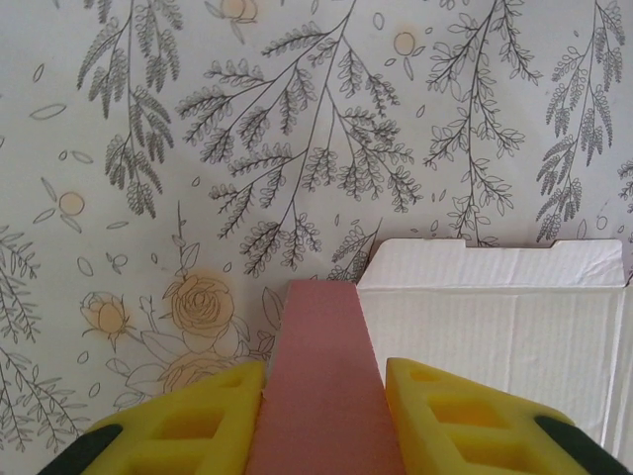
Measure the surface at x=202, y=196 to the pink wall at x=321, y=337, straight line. 81 mm
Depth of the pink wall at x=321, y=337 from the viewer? 111 mm
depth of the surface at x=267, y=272 167 mm
